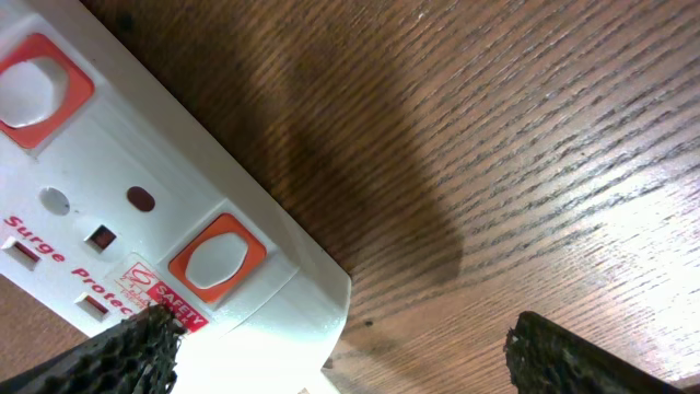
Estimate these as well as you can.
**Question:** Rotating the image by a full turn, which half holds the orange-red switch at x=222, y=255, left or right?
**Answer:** left

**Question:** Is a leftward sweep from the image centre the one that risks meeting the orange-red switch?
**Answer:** yes

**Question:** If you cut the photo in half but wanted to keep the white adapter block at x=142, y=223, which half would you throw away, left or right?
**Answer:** right

